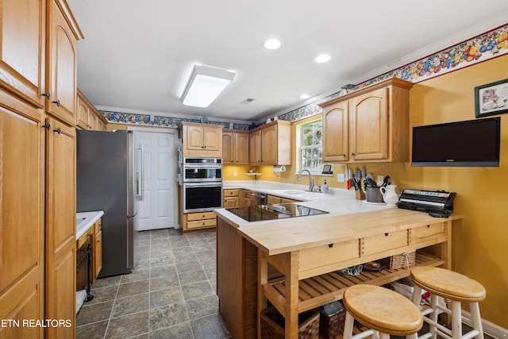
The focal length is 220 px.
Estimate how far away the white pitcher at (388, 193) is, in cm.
223.2
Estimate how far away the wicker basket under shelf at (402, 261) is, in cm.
171.2
